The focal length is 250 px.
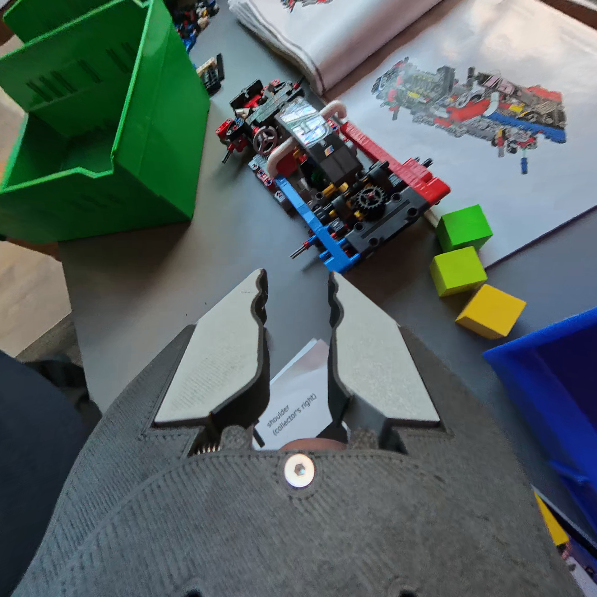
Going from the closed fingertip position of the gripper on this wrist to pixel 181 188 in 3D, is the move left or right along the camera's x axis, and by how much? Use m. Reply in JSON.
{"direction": "left", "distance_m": 0.128}

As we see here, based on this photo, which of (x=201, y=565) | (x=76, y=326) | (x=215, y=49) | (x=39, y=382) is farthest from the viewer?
(x=215, y=49)

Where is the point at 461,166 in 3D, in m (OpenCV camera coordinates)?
(0.138, -0.112, 0.213)

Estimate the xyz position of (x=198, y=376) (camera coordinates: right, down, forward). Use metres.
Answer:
(-0.029, 0.023, 0.074)

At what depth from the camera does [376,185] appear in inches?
7.04

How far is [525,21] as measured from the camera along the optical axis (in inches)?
8.90

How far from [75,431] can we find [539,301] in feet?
1.338

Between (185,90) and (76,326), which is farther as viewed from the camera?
(76,326)

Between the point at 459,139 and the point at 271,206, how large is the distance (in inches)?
7.09

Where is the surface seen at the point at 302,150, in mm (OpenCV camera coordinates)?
(3, -123, 207)

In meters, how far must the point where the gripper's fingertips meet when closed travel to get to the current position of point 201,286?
0.151

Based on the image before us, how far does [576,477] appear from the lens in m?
0.117

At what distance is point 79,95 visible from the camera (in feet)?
1.117

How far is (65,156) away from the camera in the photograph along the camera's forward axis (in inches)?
15.67

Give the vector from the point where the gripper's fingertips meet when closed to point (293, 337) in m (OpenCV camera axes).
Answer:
(-0.004, 0.049, 0.069)

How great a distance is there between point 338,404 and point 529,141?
26.6 centimetres

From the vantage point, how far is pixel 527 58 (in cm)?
21.8

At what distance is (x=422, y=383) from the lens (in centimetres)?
7.2

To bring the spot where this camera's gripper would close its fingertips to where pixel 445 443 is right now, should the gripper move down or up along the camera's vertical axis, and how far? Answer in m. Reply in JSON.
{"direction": "down", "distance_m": 0.048}

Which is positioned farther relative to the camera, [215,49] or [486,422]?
[215,49]

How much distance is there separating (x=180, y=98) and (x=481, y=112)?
0.300m

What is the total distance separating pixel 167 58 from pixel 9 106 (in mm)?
3624

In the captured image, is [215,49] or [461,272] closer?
[461,272]

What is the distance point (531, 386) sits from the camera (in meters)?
0.126

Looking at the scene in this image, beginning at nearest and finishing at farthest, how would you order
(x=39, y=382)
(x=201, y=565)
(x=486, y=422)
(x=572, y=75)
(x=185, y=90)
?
(x=201, y=565)
(x=486, y=422)
(x=572, y=75)
(x=39, y=382)
(x=185, y=90)

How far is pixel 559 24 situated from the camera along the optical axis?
0.712 ft

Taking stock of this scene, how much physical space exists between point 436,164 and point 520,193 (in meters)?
0.068
